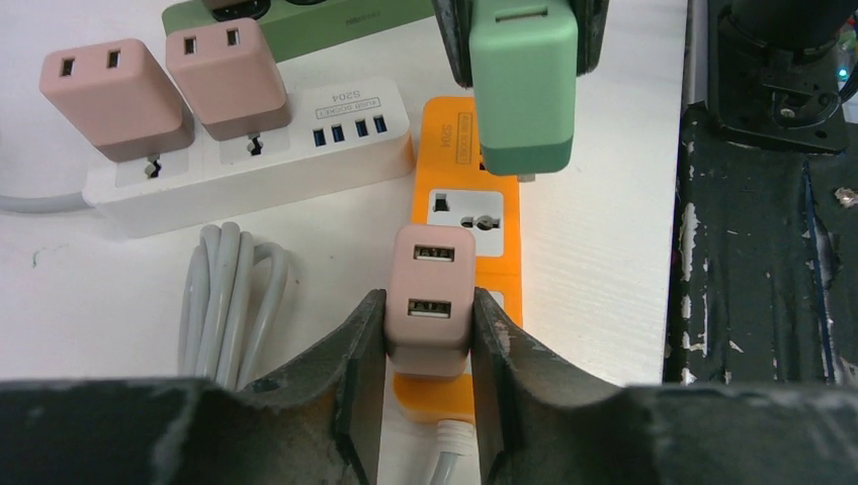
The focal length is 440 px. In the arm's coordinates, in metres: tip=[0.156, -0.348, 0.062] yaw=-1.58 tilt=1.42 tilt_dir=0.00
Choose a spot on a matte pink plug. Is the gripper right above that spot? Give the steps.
Matte pink plug: pixel (429, 293)
Going straight down, the gripper lands at: (430, 298)
Offset right in the image ≈ 0.000 m
Offset up in the image ≈ -0.008 m
Image right, in the arm's axes = (cos(yaw), sin(yaw)) = (cos(-1.58), sin(-1.58)) = (-0.009, -1.000)
Image up, in the arm's axes = (-sin(yaw), cos(yaw)) = (1.000, -0.009)
Move = offset right × image right + offset up × image up = 0.000 × (-0.009, -1.000) + (-0.008) × (1.000, -0.009) = (-0.008, 0.000) m
Goal = tip + move = (0.156, -0.348) + (-0.008, 0.000) = (0.148, -0.348) m
Distance to move = √((-0.008)² + 0.000²) = 0.008 m
Lined up (within 0.02 m)? 0.008 < 0.02, so yes
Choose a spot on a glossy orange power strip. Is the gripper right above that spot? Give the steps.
Glossy orange power strip: pixel (507, 265)
Going straight down, the gripper lands at: (430, 298)
Offset right in the image ≈ 0.031 m
Offset up in the image ≈ 0.025 m
Image right, in the arm's axes = (cos(yaw), sin(yaw)) = (cos(-1.58), sin(-1.58)) = (-0.009, -1.000)
Image up, in the arm's axes = (-sin(yaw), cos(yaw)) = (1.000, -0.009)
Move = offset right × image right + offset up × image up = 0.031 × (-0.009, -1.000) + 0.025 × (1.000, -0.009) = (0.025, -0.031) m
Goal = tip + move = (0.156, -0.348) + (0.025, -0.031) = (0.181, -0.379) m
Distance to move = √(0.025² + (-0.031)²) = 0.040 m
Lined up (within 0.02 m)? 0.040 ≥ 0.02, so no
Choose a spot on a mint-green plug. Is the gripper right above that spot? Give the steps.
Mint-green plug: pixel (522, 85)
Going straight down, the gripper lands at: (430, 298)
Offset right in the image ≈ 0.025 m
Offset up in the image ≈ 0.028 m
Image right, in the arm's axes = (cos(yaw), sin(yaw)) = (cos(-1.58), sin(-1.58)) = (-0.009, -1.000)
Image up, in the arm's axes = (-sin(yaw), cos(yaw)) = (1.000, -0.009)
Move = offset right × image right + offset up × image up = 0.025 × (-0.009, -1.000) + 0.028 × (1.000, -0.009) = (0.028, -0.025) m
Goal = tip + move = (0.156, -0.348) + (0.028, -0.025) = (0.184, -0.373) m
Distance to move = √(0.028² + (-0.025)²) = 0.038 m
Lined up (within 0.02 m)? 0.038 ≥ 0.02, so no
